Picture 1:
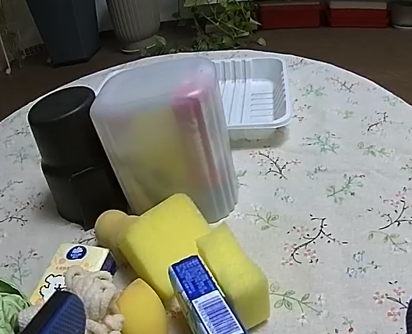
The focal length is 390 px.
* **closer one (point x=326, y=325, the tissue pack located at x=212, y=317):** tissue pack located at x=212, y=317
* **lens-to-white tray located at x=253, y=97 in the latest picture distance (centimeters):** 53
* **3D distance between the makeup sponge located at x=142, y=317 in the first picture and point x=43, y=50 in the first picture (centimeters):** 258
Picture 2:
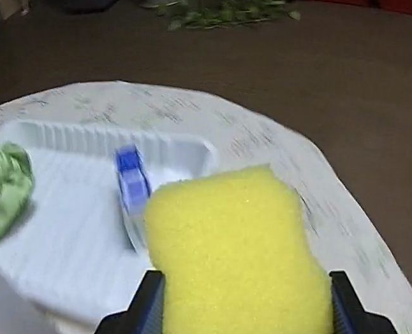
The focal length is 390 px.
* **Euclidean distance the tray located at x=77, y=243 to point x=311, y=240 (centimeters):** 21
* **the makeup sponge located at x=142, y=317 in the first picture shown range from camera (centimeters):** 25
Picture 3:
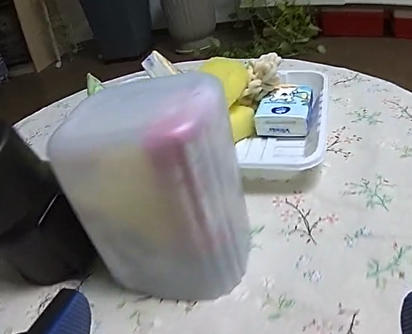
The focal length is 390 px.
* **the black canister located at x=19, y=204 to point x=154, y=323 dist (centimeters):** 12
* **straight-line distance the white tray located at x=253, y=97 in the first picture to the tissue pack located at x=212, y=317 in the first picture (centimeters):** 37
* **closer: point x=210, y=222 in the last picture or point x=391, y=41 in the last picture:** point x=210, y=222 in the last picture
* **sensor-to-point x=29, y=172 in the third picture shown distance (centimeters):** 25
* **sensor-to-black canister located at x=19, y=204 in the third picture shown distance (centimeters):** 24
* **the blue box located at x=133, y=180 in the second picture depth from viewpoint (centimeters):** 32
